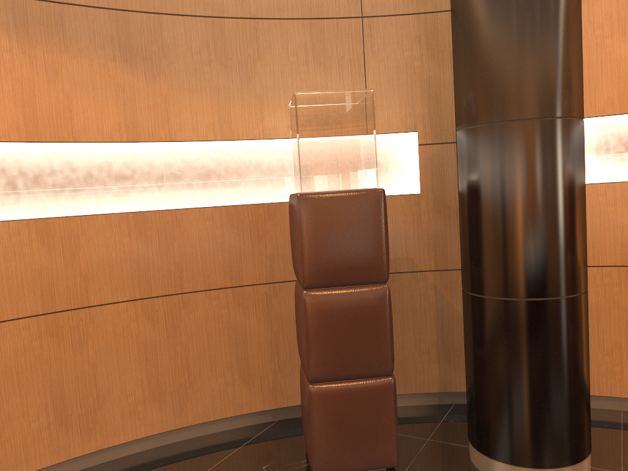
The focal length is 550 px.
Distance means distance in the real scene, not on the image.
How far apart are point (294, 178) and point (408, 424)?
1723mm

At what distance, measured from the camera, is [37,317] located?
2929mm

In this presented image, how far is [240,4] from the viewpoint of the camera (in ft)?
11.1

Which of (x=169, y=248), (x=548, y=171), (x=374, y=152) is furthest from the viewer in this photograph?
(x=169, y=248)

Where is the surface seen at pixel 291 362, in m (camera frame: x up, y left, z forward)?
(-0.84, 0.15, 3.61)

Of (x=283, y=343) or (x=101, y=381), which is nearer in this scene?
(x=101, y=381)

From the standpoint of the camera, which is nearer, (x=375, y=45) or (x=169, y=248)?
(x=169, y=248)

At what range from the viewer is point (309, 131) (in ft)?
8.99

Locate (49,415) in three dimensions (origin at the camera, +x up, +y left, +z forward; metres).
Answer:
(-0.98, 1.44, 2.98)

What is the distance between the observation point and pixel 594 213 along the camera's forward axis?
3.40 m

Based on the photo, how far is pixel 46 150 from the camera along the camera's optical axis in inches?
116

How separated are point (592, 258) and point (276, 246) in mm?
1979

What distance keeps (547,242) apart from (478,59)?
92 cm

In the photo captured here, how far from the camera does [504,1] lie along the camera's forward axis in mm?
2515

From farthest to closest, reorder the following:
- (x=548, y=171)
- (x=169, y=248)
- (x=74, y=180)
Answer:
(x=169, y=248) → (x=74, y=180) → (x=548, y=171)

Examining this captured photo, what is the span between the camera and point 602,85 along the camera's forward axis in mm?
3322

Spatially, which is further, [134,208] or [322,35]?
[322,35]

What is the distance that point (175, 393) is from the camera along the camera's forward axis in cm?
336

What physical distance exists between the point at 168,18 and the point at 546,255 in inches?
97.5

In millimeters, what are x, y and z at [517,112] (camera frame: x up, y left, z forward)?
(567, -940, 2537)

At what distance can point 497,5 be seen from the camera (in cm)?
253

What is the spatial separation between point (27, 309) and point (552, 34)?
2.93m

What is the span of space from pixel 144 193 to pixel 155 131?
0.37 m
